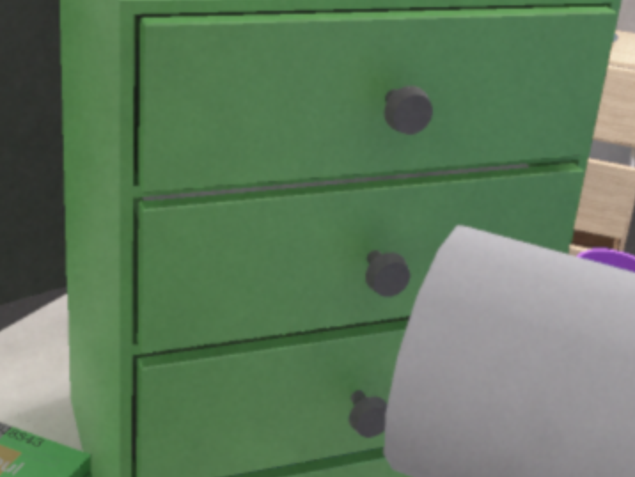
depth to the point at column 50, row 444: 78.4 centimetres.
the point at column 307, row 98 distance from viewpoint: 55.9 centimetres.
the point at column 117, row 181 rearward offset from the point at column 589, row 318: 23.2 centimetres.
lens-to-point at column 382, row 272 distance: 60.0 centimetres.
